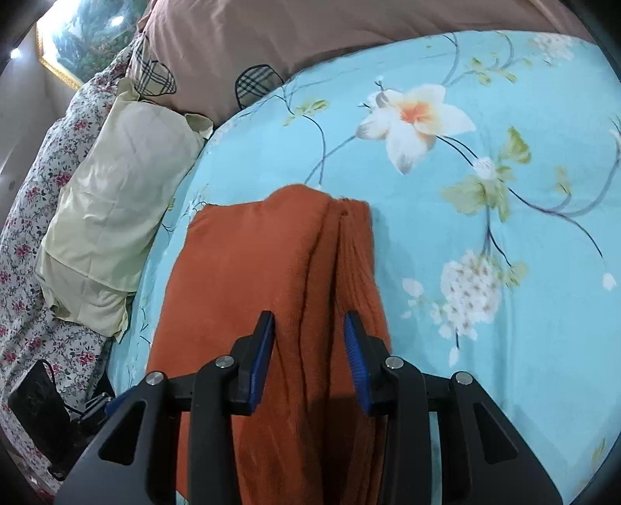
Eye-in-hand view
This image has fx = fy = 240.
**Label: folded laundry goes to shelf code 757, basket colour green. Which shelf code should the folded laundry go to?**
The folded laundry should go to shelf code 757.

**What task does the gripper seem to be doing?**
Folding or picking up fabric

**is the cloth at 272,291 closer than 20 cm to the camera
(yes/no)**
Yes.

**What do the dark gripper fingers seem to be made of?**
They seem to be made mostly of black plastic.

**Between the surface at 442,137 and the surface at 346,114, which is further from where the shot was taken? Reply in plain English.**
It would be the surface at 346,114.

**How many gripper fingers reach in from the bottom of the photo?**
Two fingers

